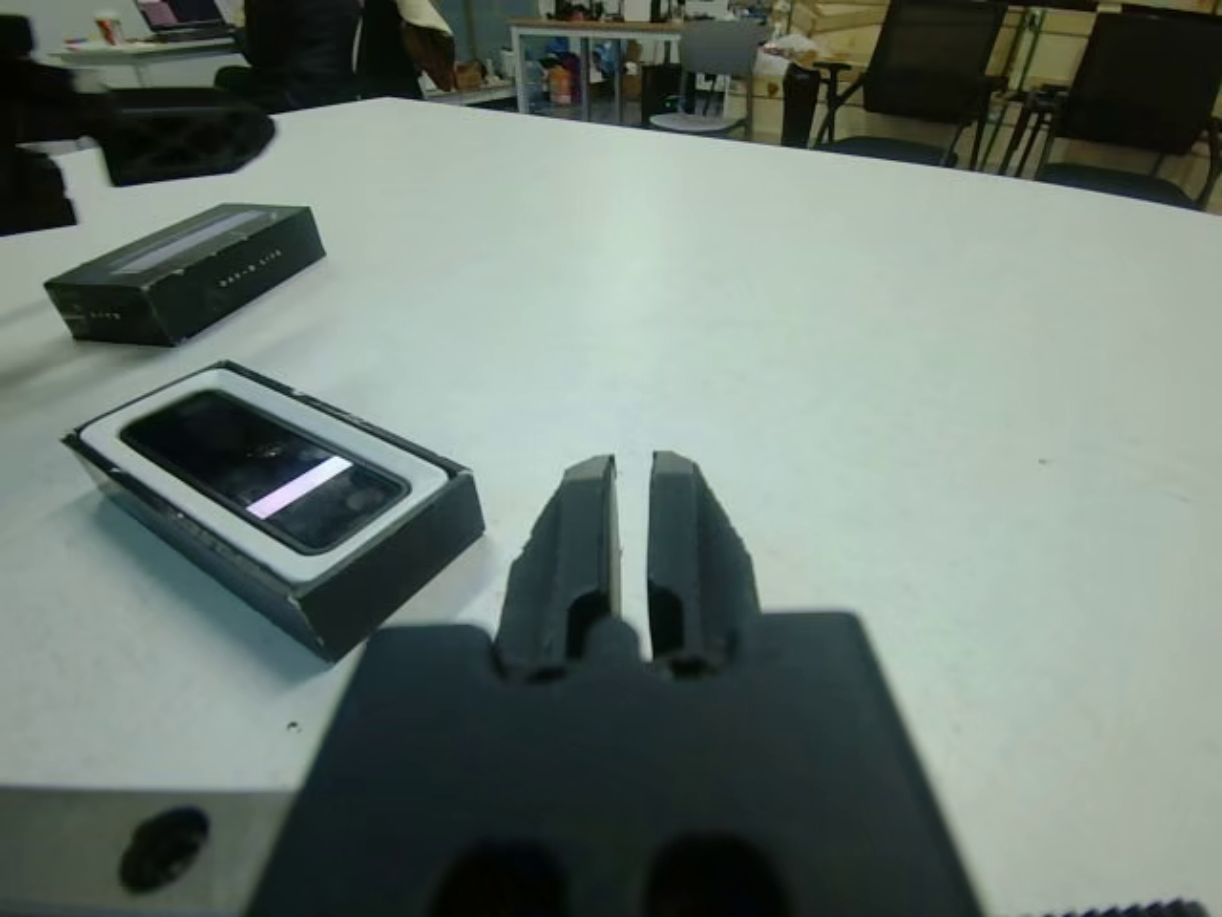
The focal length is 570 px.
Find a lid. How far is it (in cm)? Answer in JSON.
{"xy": [184, 274], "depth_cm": 23.2}
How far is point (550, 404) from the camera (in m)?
0.204
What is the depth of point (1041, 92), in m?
1.933
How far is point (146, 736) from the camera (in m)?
0.110
